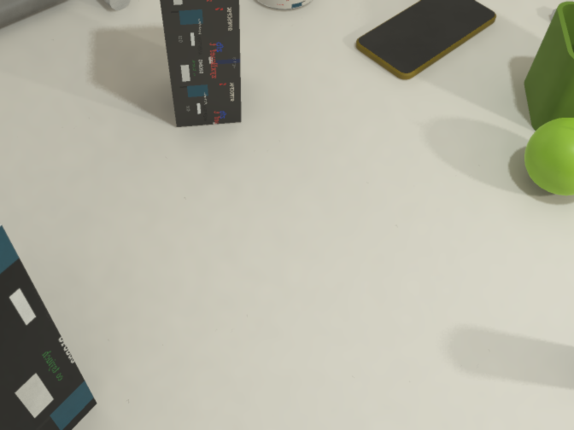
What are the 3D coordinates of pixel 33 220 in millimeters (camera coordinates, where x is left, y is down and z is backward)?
(211, 5, -540)

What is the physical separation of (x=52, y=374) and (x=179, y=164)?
0.816ft

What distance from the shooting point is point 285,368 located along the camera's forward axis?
47.4 cm

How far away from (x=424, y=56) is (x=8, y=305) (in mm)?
492

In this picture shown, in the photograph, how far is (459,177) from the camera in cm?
58.7

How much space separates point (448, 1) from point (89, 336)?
1.689ft

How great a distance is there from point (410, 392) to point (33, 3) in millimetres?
538

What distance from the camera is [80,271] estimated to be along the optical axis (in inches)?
20.21

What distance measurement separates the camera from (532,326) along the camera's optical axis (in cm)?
50.4

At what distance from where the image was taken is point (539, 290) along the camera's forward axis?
0.522 m

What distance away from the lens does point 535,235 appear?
0.554 meters

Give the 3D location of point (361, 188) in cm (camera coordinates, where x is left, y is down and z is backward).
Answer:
(-6.5, -2.3, -57.5)

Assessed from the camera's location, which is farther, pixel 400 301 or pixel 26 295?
pixel 400 301

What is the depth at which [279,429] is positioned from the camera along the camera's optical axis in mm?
448

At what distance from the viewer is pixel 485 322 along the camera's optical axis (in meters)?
0.504
